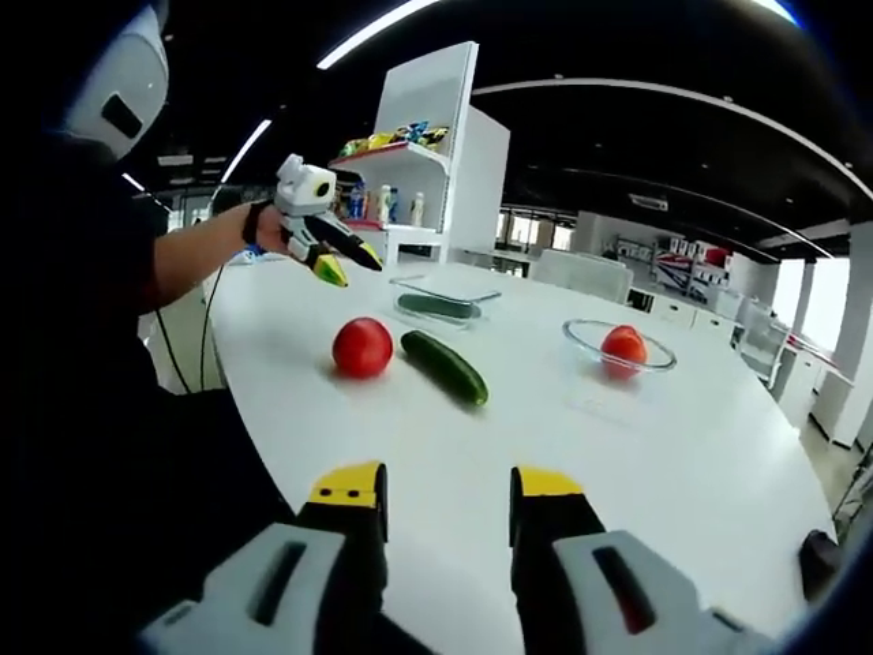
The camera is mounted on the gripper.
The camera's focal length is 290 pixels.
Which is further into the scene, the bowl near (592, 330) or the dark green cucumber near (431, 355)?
The bowl

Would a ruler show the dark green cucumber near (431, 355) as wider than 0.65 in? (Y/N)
Y

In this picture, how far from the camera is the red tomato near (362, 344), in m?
Roughly 0.301 m

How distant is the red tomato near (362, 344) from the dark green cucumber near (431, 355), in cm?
Roughly 8.4 cm

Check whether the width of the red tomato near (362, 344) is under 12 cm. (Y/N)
Y

